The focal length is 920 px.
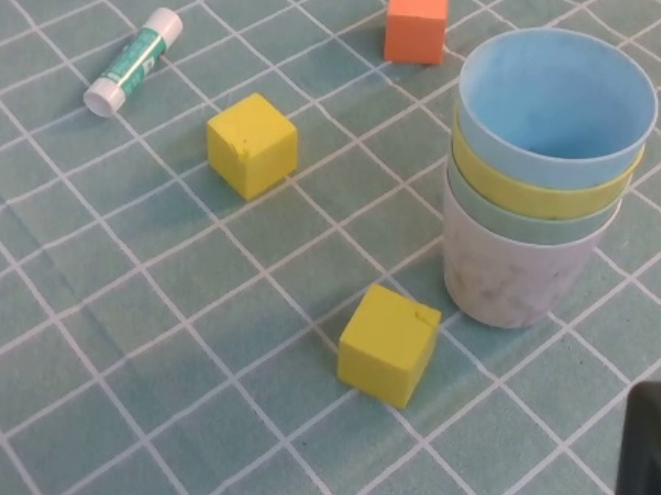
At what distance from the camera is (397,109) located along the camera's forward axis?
543 millimetres

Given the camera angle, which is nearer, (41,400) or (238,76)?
(41,400)

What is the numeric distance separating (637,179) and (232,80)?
0.243m

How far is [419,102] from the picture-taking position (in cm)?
54.7

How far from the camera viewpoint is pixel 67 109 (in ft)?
1.763

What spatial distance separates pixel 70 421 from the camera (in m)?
0.420

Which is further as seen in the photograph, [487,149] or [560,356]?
[560,356]

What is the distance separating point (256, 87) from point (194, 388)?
0.670 feet

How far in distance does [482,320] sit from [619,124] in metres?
0.125

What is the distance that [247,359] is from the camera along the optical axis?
0.439 m

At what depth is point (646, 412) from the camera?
0.106 meters

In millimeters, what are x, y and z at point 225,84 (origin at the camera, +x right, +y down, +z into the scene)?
(-63, -99, 553)

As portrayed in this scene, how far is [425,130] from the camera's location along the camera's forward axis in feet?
1.747

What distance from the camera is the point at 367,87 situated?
1.820 feet

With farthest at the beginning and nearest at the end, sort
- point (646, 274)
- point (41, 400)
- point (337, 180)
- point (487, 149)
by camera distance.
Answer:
1. point (337, 180)
2. point (646, 274)
3. point (41, 400)
4. point (487, 149)

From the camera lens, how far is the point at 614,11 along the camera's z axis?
1.977 ft

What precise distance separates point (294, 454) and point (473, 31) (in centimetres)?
31.1

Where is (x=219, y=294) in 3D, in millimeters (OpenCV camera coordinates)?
(-55, 23, 461)

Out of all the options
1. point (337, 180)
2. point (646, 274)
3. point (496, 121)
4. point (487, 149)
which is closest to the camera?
point (487, 149)

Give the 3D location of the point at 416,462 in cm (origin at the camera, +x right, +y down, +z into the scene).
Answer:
(3.8, 9.5, 41.0)

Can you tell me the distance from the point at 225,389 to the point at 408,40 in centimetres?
25.0

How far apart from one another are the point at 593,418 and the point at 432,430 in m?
0.074

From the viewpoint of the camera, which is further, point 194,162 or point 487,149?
point 194,162
